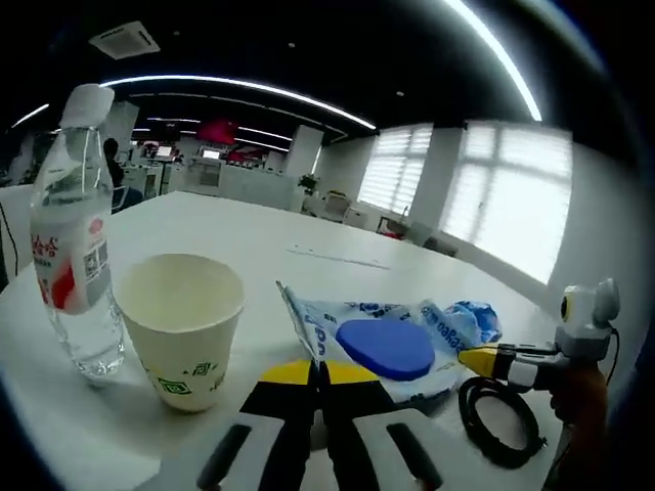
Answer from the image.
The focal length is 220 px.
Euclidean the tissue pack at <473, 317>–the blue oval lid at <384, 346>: 19.3cm
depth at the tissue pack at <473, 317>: 25.7cm
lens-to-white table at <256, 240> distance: 46.2cm
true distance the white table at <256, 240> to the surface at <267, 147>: 569.5cm
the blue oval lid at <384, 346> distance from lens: 16.9cm
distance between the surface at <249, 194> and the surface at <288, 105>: 433.6cm
